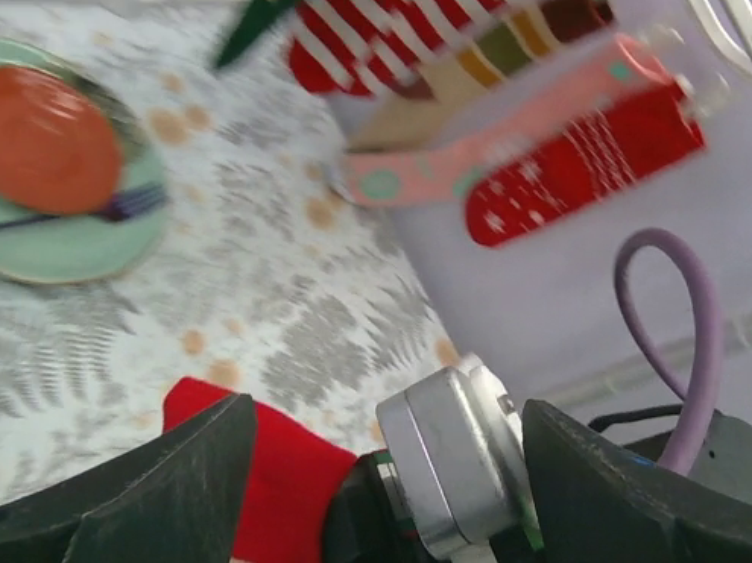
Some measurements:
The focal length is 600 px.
Tell me which is farther from the gripper's fingertips, the green plate at pixel (85,245) or the red sock. Return JSON.
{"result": "green plate"}
Where is the red sock vertically in the frame compared to the red-orange ball, up or down? Return JSON.
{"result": "down"}
To get the red-orange ball over to the red sock, would it have to go right or left in the image? Return JSON.
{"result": "right"}
If the robot picked up the red-orange ball and set it down at the red sock, would the object move farther from the camera or closer to the camera? Return JSON.
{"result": "closer"}
